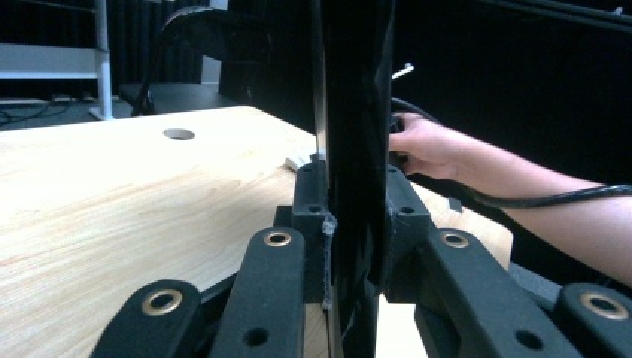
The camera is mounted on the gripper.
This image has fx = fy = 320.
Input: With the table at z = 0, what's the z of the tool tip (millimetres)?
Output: To bring its tips level with the table, the hand must descend 169 mm.
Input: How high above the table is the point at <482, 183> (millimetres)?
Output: Measured up from the table, the point at <482, 183> is at 93 mm.
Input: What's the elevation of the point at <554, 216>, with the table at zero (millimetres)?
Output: Measured up from the table, the point at <554, 216> is at 94 mm.
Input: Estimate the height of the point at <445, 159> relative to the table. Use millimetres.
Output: The point at <445, 159> is 108 mm above the table.
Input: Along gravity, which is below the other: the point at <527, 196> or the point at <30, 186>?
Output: The one that's lower is the point at <30, 186>.
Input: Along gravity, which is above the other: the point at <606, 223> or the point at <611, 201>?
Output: The one that's higher is the point at <611, 201>.
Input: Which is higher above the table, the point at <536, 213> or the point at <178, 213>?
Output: The one that's higher is the point at <536, 213>.
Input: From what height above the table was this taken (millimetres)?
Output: The lens's height over the table is 224 mm.
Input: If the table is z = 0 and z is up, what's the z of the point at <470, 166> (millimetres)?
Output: Measured up from the table, the point at <470, 166> is at 108 mm.
